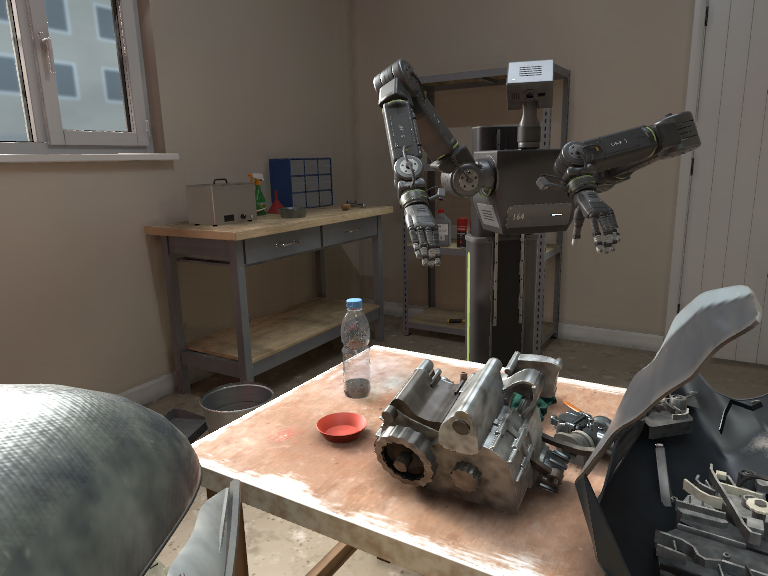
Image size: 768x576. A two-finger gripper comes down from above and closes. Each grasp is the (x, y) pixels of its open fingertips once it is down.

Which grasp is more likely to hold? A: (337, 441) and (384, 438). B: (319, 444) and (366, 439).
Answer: B

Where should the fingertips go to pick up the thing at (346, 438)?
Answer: [[318, 442], [366, 439]]

